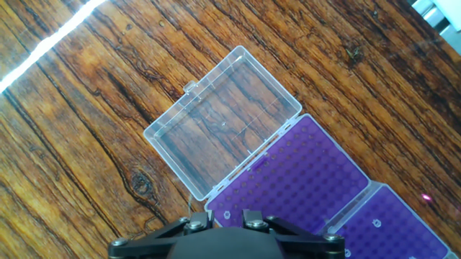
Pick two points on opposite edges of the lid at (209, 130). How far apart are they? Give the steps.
Real size ≈ 13.6 cm
Edge pixels: (171, 167), (269, 73)
Size in the image = √((269 − 171)² + (167 − 73)²) = 136 px
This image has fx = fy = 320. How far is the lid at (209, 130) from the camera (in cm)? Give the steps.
Distance = focal length × real size / size in the image = 320 × 13.6 / 136 = 32.0 cm
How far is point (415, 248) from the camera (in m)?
0.28
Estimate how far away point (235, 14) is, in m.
0.33
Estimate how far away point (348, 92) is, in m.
0.33
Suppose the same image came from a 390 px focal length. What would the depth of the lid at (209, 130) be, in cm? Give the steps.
Distance = focal length × real size / size in the image = 390 × 13.6 / 136 = 39.0 cm
